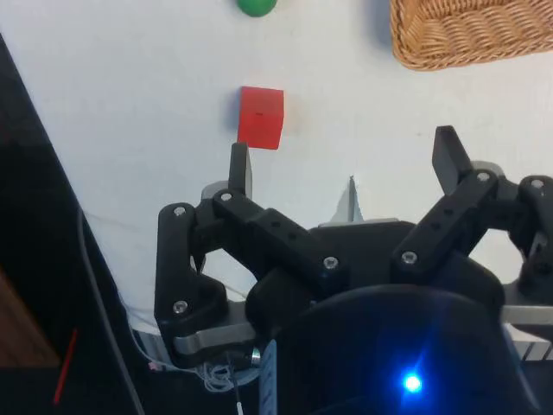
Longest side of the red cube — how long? 0.07 meters
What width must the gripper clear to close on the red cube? 0.05 meters
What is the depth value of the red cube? 0.58 meters
